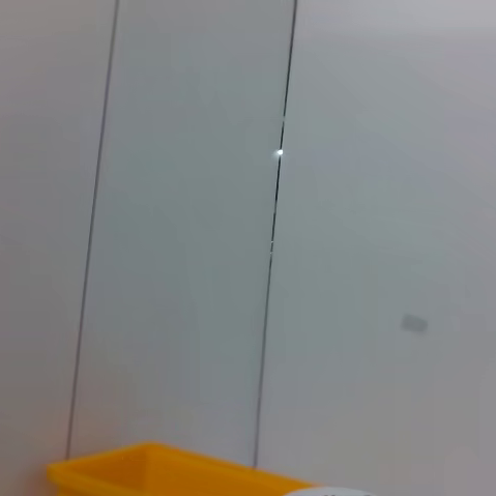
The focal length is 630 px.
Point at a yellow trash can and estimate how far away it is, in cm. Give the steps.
Position in the image: (158, 466)
Opposite edges: (47, 470), (261, 470)
Size in the image = 261 − 47 = 214 px
Physical size ≈ 18.5 cm
Depth = focal length × physical size ÷ size in the image = 630 × 18.5 ÷ 214 = 54.5 cm
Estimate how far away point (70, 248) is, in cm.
54.3
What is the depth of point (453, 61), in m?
0.791
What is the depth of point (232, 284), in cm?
79.6
